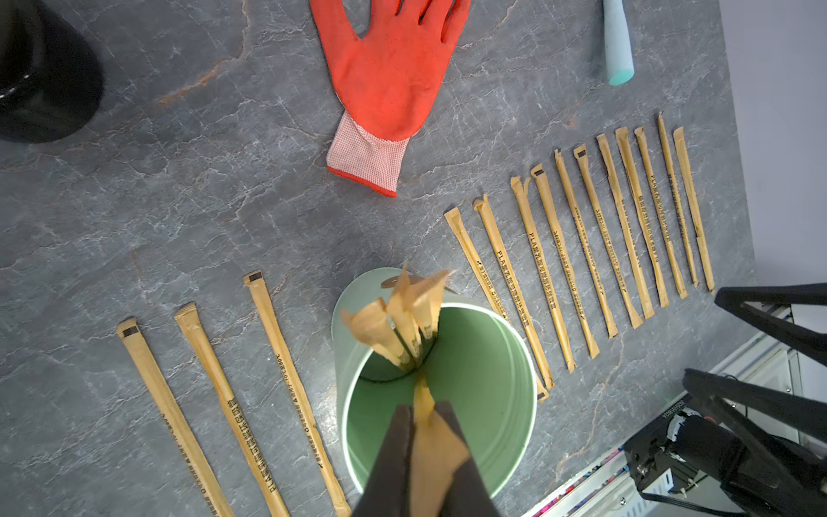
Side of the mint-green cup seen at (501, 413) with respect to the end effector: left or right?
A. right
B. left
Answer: A
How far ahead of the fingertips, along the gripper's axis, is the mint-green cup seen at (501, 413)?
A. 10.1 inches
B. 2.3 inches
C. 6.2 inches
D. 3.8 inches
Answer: B
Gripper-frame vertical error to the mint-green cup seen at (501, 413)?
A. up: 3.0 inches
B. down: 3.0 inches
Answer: B
